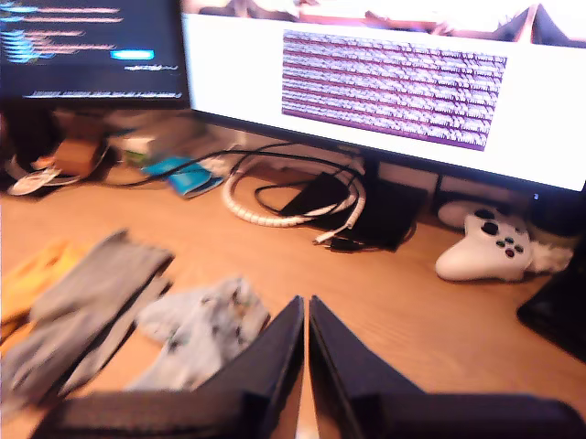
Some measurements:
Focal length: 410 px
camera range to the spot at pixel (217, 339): 39.5 centimeters
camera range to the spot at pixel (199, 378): 36.8 centimeters
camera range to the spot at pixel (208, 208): 63.1 centimeters
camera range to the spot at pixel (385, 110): 50.1 centimeters
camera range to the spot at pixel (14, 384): 33.4 centimeters
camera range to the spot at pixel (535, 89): 41.1 centimeters
